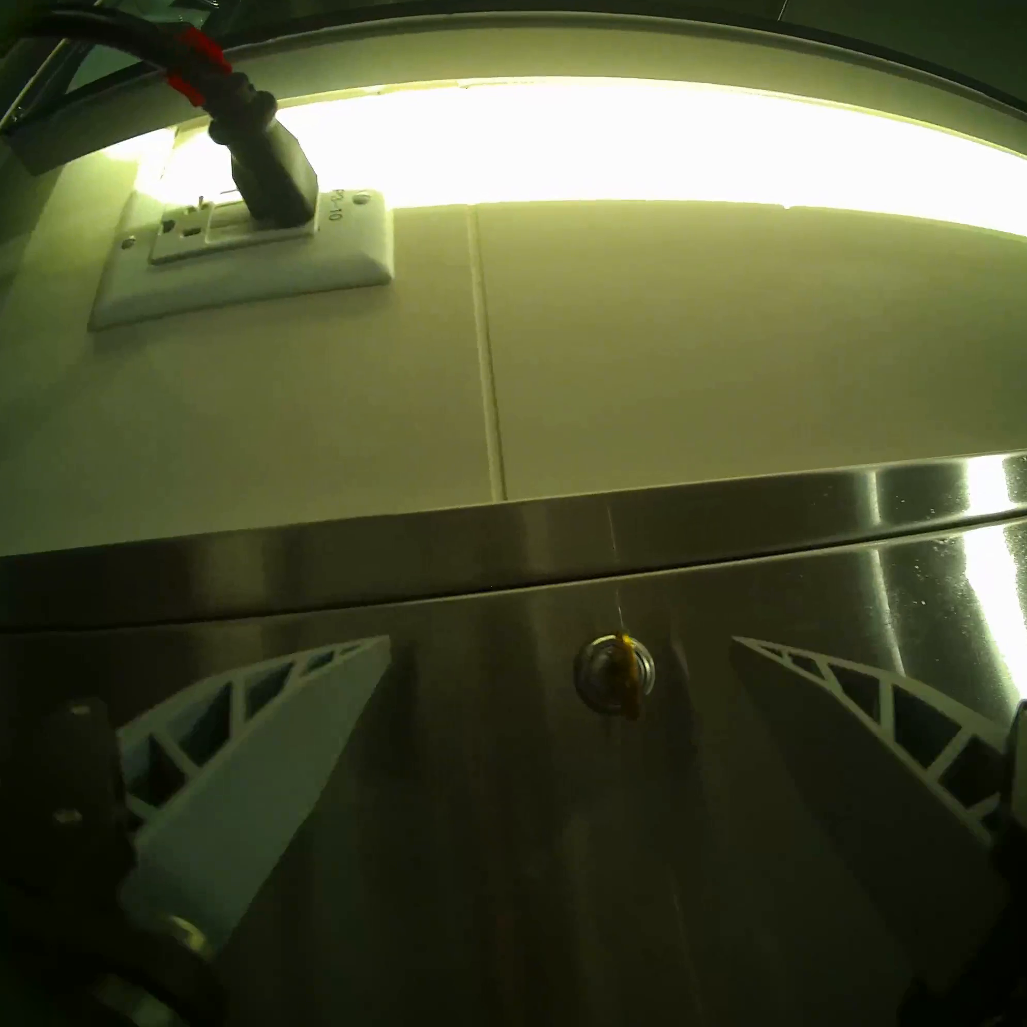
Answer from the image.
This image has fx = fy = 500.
width (the round silver lock) (centimeters) = 2.3
